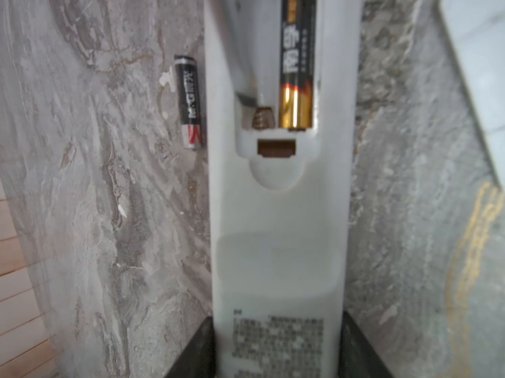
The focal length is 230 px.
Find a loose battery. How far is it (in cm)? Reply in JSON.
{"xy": [189, 101], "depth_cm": 11.7}
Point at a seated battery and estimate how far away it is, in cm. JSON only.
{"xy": [296, 59], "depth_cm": 6.4}
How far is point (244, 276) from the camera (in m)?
0.077
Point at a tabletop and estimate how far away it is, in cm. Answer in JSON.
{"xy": [98, 198], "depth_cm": 21.0}
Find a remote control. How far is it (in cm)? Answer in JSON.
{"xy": [279, 234], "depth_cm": 7.3}
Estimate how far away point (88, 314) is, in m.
0.307
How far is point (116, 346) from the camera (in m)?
0.279
